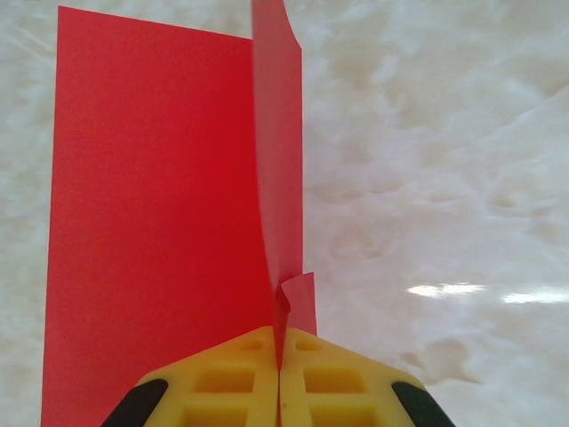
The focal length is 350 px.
1. Please report the distance between the lens and the spot at pixel x=543, y=300. (Unit: meters) Number only.
0.208
2. depth of the spot at pixel x=42, y=22
(Unit: meters) Number only.
0.371
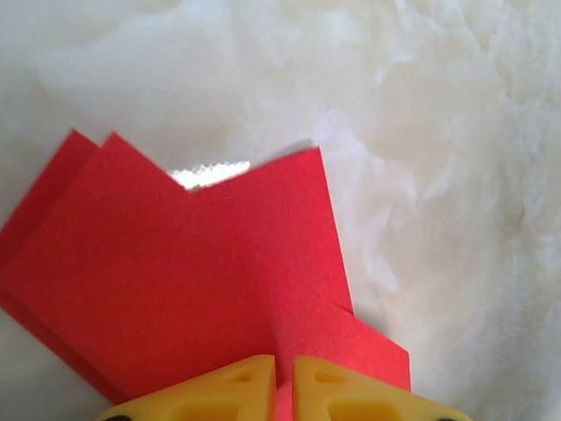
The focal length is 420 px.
3. Please report the distance between the lens and the spot at pixel x=328, y=81. (Unit: meters) Number only.
0.099
4. depth of the spot at pixel x=25, y=72
(Unit: meters) Number only.
0.061
